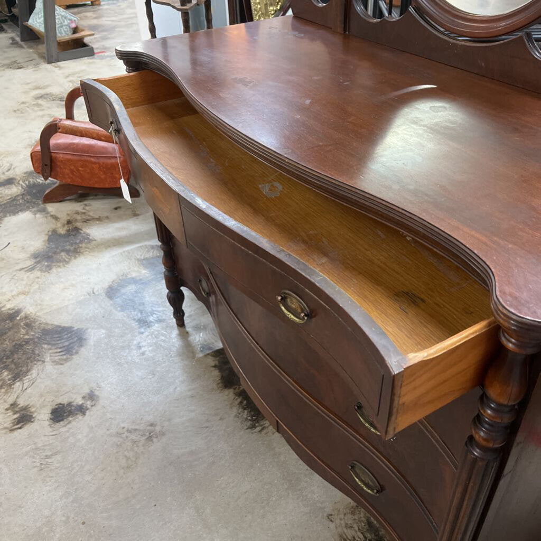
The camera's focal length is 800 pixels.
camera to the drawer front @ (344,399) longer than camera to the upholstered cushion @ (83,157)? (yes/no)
No
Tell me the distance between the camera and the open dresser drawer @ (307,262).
159 centimeters
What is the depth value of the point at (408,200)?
139 centimeters
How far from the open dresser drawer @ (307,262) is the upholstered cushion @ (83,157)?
203 centimeters
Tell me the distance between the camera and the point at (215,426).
233 centimeters
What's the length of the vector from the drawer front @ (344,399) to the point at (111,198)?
223 centimeters
